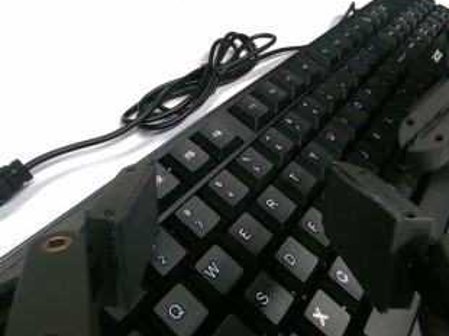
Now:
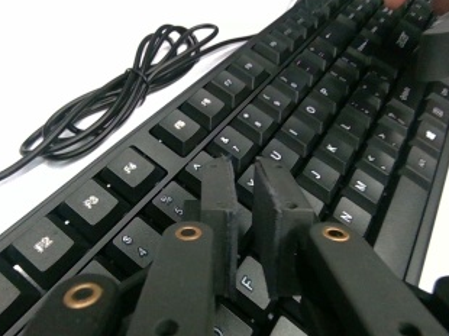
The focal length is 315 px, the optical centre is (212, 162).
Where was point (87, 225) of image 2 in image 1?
[188, 171]
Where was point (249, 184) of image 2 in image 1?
[310, 155]
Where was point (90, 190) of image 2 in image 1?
[188, 146]
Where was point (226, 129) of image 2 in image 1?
[289, 113]
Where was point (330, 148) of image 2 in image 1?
[376, 135]
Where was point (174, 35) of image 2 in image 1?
[237, 42]
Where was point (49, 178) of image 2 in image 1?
[144, 143]
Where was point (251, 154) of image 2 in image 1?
[310, 133]
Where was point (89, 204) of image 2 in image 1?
[188, 156]
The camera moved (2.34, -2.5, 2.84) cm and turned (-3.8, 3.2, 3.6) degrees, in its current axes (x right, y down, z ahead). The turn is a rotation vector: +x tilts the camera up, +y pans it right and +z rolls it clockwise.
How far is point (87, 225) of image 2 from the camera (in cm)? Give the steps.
In image 1: (188, 171)
Lens distortion: small
With the camera's turn undone = (188, 171) rotated by (3.8, -3.2, -3.6) degrees = (170, 152)
Shift in x = 170 - 87 = 83 px
Pixels from centre = 170 - 212 = -42 px
Depth = (focal length × move right - pixels from centre × move ahead) / shift = (315 × 2.34 - (-42) × 2.84) / 83 = (737.1 - (-119.28)) / 83 = 856.38 / 83 = 10.3 cm
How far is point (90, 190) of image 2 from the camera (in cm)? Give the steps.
In image 1: (188, 146)
Lens distortion: small
With the camera's turn undone = (188, 146) rotated by (3.8, -3.2, -3.6) degrees = (168, 127)
Shift in x = 168 - 90 = 78 px
Pixels from centre = 168 - 212 = -44 px
Depth = (focal length × move right - pixels from centre × move ahead) / shift = (315 × 2.34 - (-44) × 2.84) / 78 = (737.1 - (-124.96)) / 78 = 862.06 / 78 = 11.1 cm
